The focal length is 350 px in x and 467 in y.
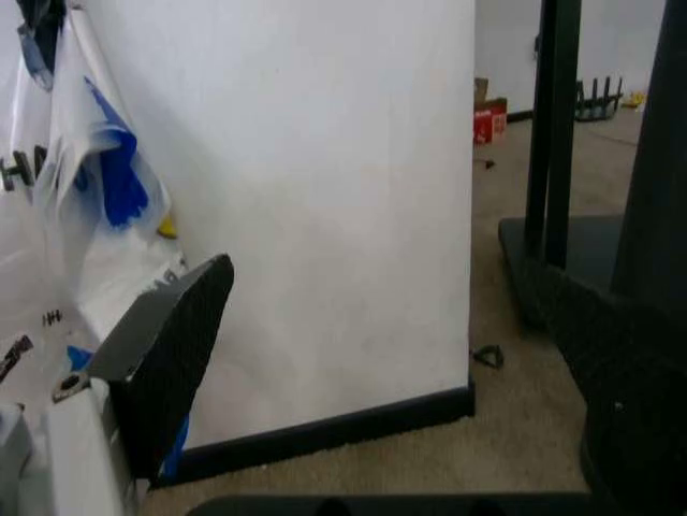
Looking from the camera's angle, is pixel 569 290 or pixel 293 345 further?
pixel 293 345

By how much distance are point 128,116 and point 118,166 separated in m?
0.068

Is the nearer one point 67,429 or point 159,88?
point 67,429

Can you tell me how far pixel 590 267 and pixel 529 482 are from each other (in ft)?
1.681

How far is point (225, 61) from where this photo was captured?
1.435 feet

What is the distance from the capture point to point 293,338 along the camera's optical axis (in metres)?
0.562

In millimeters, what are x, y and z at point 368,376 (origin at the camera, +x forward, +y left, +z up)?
(599, -52, -148)

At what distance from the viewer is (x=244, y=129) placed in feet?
1.518

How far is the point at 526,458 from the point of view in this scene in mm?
568

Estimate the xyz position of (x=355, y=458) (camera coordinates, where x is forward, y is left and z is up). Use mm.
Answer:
(611, -30, -259)

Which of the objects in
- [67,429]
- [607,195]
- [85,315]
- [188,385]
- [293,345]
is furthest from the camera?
[607,195]

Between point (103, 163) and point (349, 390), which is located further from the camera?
point (349, 390)

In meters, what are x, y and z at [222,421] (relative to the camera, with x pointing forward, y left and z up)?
(0.598, 0.200, -0.206)

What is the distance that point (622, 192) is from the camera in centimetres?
134.9

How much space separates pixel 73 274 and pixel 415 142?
44.1 cm

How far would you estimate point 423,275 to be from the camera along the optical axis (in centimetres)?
55.3

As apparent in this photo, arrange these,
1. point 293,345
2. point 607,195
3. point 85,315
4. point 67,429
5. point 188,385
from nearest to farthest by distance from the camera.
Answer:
point 67,429 < point 188,385 < point 85,315 < point 293,345 < point 607,195

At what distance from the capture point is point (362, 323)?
0.566 m

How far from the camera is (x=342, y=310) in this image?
1.823 feet

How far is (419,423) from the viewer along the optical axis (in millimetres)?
632

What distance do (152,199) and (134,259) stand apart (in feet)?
0.200

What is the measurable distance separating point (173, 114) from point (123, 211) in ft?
0.364
